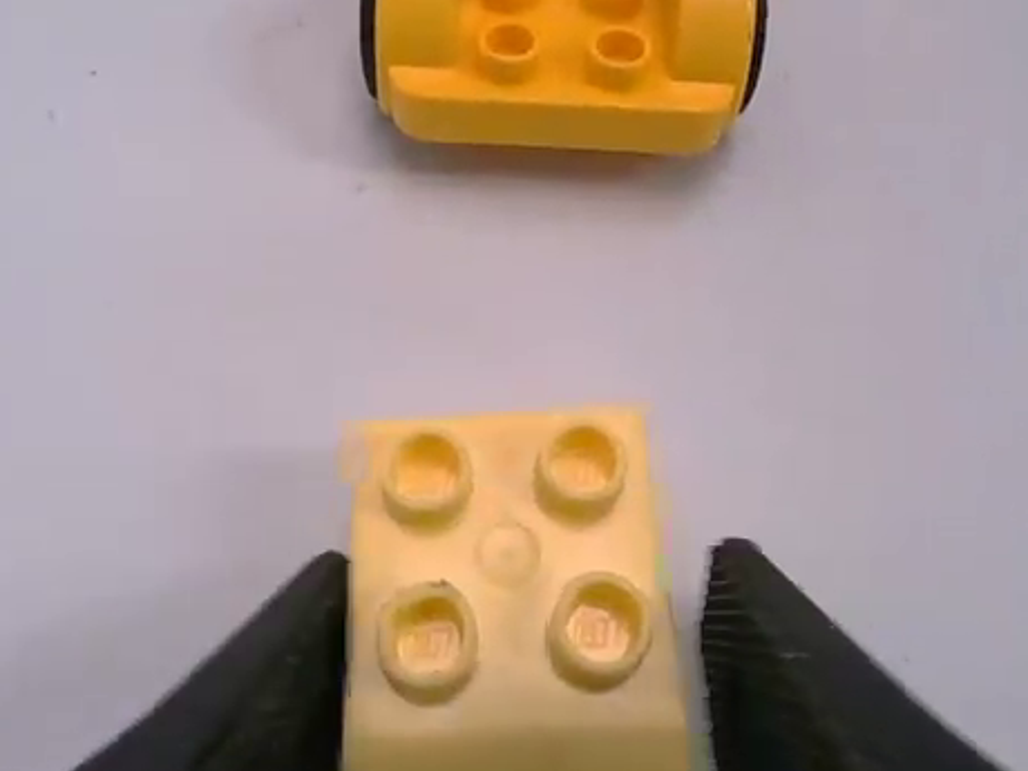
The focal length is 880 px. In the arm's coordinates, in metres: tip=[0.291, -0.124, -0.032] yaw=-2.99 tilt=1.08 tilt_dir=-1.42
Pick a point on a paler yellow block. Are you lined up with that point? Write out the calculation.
Paler yellow block: pixel (515, 676)
Where the gripper would land if it went straight down: (535, 593)
Error right in the image ≈ -0.002 m
Error up in the image ≈ -0.010 m
Image right, in the arm's axes = (cos(yaw), sin(yaw)) = (cos(-2.99), sin(-2.99)) = (-0.989, -0.151)
Image up, in the arm's axes = (-sin(yaw), cos(yaw)) = (0.151, -0.989)
Move = error right × image right + error up × image up = -0.002 × (-0.989, -0.151) + (-0.010) × (0.151, -0.989) = (0.000, 0.010) m
Goal = tip + move = (0.291, -0.124) + (0.000, 0.010) = (0.291, -0.114) m
Distance to move = √(0.000² + 0.010²) = 0.010 m
Lined up (within 0.02 m)? 0.010 < 0.02, so yes
